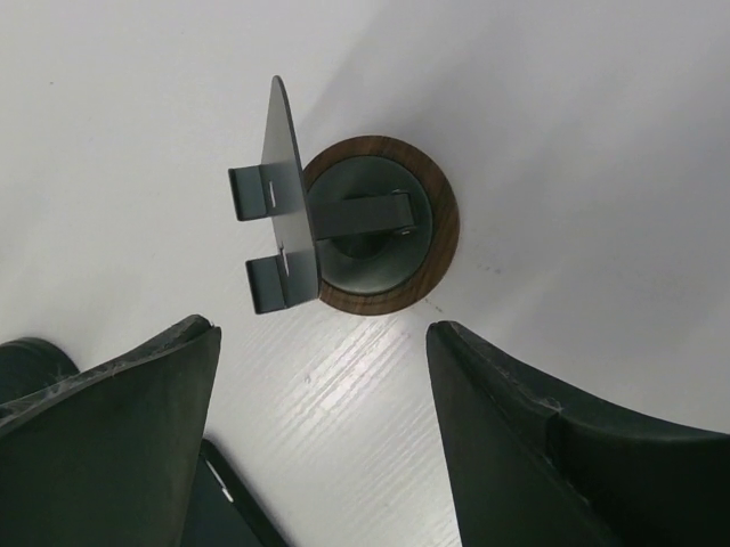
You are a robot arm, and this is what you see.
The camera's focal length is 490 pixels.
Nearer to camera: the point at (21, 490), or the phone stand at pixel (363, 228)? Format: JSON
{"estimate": "point at (21, 490)"}
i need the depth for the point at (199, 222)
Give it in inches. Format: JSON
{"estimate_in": 11.6}
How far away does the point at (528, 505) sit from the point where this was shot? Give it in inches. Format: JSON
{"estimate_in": 3.1}
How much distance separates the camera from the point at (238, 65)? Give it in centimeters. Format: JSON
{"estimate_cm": 28.3}
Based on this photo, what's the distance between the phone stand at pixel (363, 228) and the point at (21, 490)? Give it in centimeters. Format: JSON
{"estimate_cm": 17.7}
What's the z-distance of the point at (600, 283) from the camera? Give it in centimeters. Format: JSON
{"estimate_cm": 23.6}
